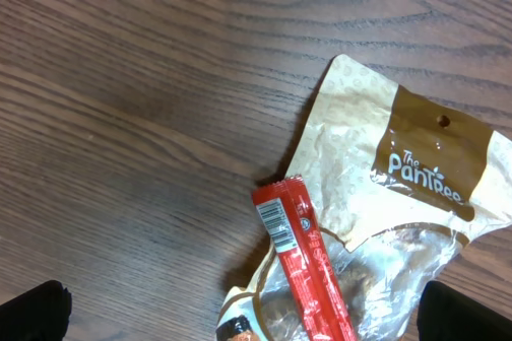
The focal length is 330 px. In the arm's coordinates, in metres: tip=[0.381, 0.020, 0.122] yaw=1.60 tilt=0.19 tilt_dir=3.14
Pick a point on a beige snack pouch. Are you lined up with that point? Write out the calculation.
Beige snack pouch: at (418, 177)
Where the gripper would land: (235, 184)
Offset right in the picture: about 0.106 m
Offset up in the picture: about 0.012 m
Picture right, in the arm's axes = (cos(yaw), sin(yaw)) = (cos(1.60), sin(1.60)) = (-0.029, 1.000)
Picture up, in the arm's axes = (-sin(yaw), cos(yaw)) = (-1.000, -0.029)
Move = offset right * picture right + offset up * picture up = 0.106 * (-0.029, 1.000) + 0.012 * (-1.000, -0.029) = (-0.015, 0.106) m
Target = tip + move = (0.381, 0.020) + (-0.015, 0.106) = (0.366, 0.126) m
Length of the move = sqrt((-0.015)^2 + 0.106^2) = 0.107 m
Lined up (within 0.02 m)? 0.107 >= 0.02, so no
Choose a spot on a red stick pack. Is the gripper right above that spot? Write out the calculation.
Red stick pack: at (280, 199)
Where the gripper would land: (235, 184)
Offset right in the picture: about 0.028 m
Offset up in the picture: about -0.005 m
Picture right, in the arm's axes = (cos(yaw), sin(yaw)) = (cos(1.60), sin(1.60)) = (-0.029, 1.000)
Picture up, in the arm's axes = (-sin(yaw), cos(yaw)) = (-1.000, -0.029)
Move = offset right * picture right + offset up * picture up = 0.028 * (-0.029, 1.000) + (-0.005) * (-1.000, -0.029) = (0.004, 0.028) m
Target = tip + move = (0.381, 0.020) + (0.004, 0.028) = (0.385, 0.048) m
Length of the move = sqrt(0.004^2 + 0.028^2) = 0.028 m
Lined up (within 0.02 m)? 0.028 >= 0.02, so no
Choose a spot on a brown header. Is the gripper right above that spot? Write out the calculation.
Brown header: at (432, 148)
Where the gripper would land: (235, 184)
Offset right in the picture: about 0.116 m
Offset up in the picture: about 0.028 m
Picture right, in the arm's axes = (cos(yaw), sin(yaw)) = (cos(1.60), sin(1.60)) = (-0.029, 1.000)
Picture up, in the arm's axes = (-sin(yaw), cos(yaw)) = (-1.000, -0.029)
Move = offset right * picture right + offset up * picture up = 0.116 * (-0.029, 1.000) + 0.028 * (-1.000, -0.029) = (-0.031, 0.115) m
Target = tip + move = (0.381, 0.020) + (-0.031, 0.115) = (0.350, 0.135) m
Length of the move = sqrt((-0.031)^2 + 0.115^2) = 0.119 m
Lined up (within 0.02 m)? 0.119 >= 0.02, so no
